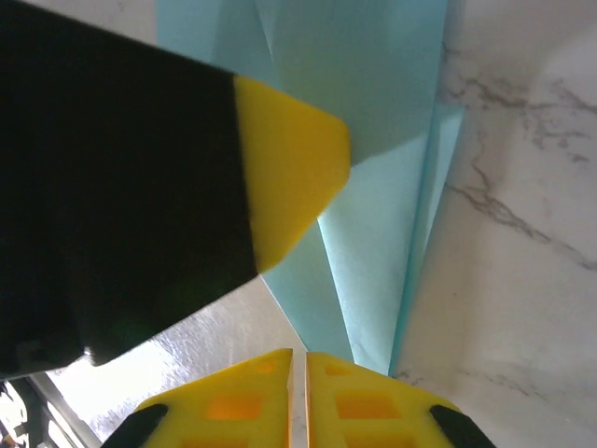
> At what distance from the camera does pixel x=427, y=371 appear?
3.8 in.
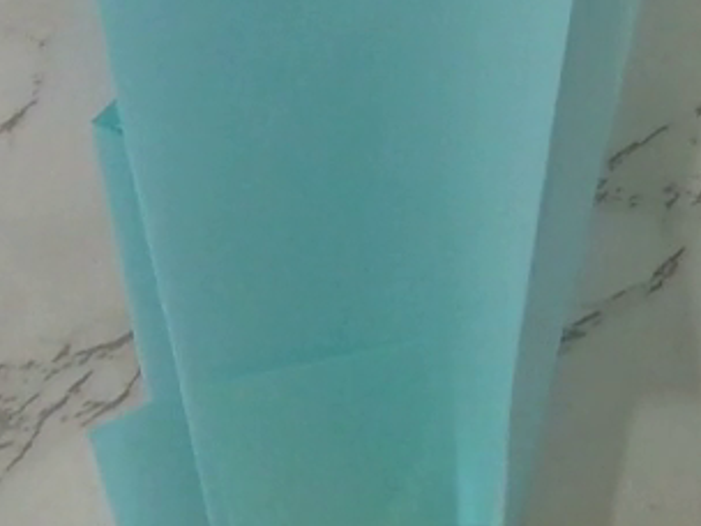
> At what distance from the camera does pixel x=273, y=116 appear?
4.8 in.
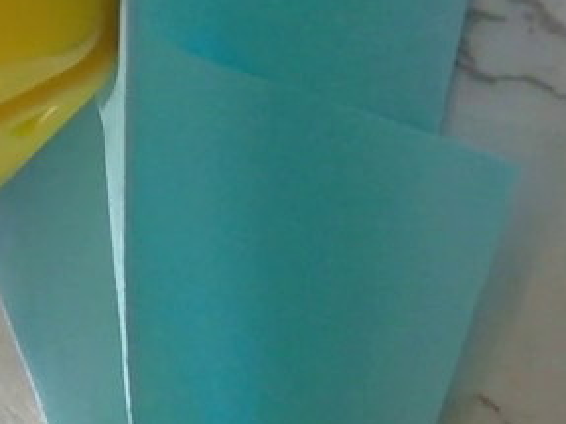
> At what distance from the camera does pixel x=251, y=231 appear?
3.2 in.
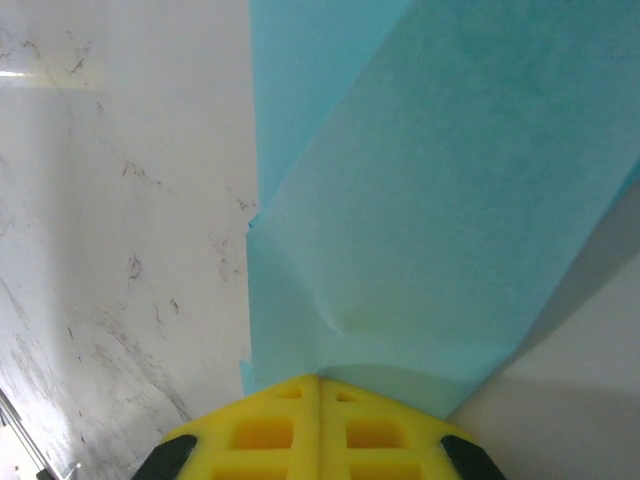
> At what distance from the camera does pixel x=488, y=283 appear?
2.6 in.
